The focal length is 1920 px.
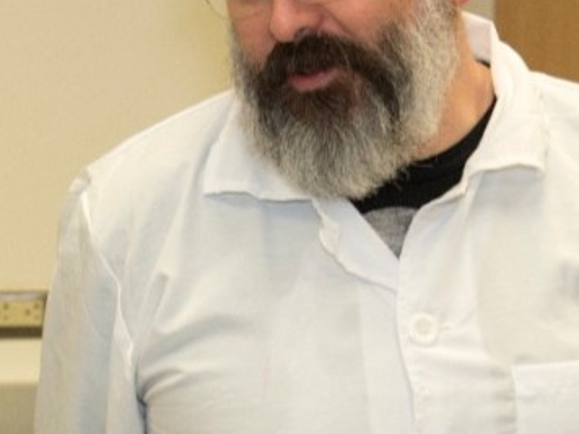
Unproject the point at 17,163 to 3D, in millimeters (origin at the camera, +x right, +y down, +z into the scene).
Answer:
(-412, -82, 2897)

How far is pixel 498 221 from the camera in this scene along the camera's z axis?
6.03ft

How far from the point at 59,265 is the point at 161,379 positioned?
7.4 inches

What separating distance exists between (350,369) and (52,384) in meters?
0.36

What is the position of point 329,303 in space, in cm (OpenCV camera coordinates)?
(4, 8, 179)

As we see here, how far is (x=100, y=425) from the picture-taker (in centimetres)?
193

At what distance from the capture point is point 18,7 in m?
2.88

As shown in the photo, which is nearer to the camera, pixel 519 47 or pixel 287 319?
pixel 287 319

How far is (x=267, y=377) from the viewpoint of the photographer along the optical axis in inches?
70.0

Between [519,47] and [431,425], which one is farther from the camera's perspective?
[519,47]

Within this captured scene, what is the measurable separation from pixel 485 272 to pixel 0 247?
48.9 inches

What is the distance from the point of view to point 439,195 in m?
1.85

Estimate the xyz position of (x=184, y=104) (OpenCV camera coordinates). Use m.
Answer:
(-0.16, -0.17, 3.00)

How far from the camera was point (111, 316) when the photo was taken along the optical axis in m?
1.88

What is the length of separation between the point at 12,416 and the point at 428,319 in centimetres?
119

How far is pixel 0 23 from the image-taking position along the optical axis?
2875 millimetres

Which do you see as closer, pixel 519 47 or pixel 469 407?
pixel 469 407

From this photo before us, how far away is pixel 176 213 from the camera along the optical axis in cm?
187

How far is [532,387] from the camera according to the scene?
1775 mm

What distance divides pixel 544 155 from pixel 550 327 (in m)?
0.17

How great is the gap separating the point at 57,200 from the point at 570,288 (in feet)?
4.12
